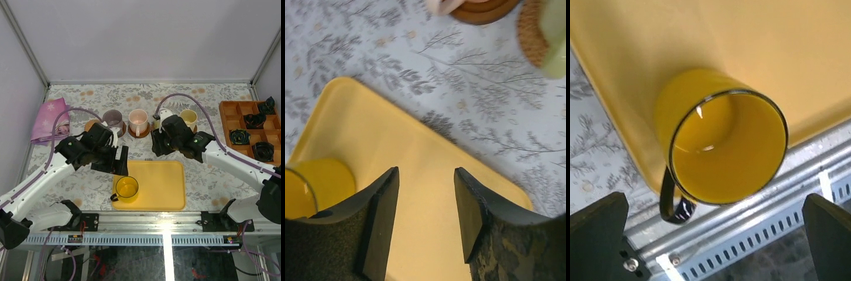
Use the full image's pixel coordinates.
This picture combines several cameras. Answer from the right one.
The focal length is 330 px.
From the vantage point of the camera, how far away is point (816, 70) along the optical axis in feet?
1.051

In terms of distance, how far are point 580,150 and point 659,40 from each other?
11.5 centimetres

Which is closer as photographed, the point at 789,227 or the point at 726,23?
the point at 726,23

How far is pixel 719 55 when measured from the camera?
0.932ft

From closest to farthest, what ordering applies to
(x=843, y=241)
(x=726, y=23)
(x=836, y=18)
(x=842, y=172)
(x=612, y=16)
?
(x=843, y=241)
(x=612, y=16)
(x=726, y=23)
(x=836, y=18)
(x=842, y=172)

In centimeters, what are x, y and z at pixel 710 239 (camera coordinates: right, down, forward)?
(0.0, 11.4, 36.8)

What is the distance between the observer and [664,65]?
27.3cm

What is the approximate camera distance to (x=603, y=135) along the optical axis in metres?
0.284

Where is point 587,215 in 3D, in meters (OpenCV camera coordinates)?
(-0.041, 0.025, 0.110)

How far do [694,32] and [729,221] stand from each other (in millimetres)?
208

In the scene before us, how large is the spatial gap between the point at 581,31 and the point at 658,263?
0.816ft

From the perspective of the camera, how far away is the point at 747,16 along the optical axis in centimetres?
27.8

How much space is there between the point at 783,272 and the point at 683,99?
0.319 metres

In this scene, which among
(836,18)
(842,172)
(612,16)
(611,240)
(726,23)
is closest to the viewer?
(611,240)

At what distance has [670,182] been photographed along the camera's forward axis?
25.5cm

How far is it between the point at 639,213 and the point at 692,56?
0.533 ft

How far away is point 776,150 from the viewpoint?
24.6 centimetres

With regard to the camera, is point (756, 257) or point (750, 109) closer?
point (750, 109)

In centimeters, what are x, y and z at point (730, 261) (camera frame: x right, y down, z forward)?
(2.5, 14.9, 39.3)

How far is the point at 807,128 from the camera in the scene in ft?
1.124

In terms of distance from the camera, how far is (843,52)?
0.322m

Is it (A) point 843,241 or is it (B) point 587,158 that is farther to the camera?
(B) point 587,158

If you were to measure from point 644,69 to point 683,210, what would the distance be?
118mm
